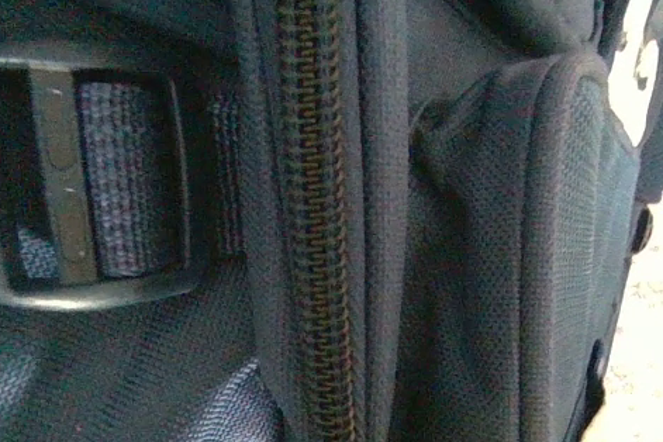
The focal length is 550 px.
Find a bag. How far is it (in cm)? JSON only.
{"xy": [178, 187], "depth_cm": 7.8}
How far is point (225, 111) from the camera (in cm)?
7.8
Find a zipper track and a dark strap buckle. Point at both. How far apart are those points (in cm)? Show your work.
Zipper track: at (313, 152), depth ~ 6.6 cm
Dark strap buckle: at (44, 134), depth ~ 6.7 cm
Difference in the image plane ~ 3.3 cm
Depth difference = 6.7 - 6.6 = 0.1 cm
Distance = sqrt(difference in the image plane**2 + depth difference**2) = sqrt(3.3**2 + 0.1**2) = 3.3 cm
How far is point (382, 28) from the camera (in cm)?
6.5
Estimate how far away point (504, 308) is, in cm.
8.4
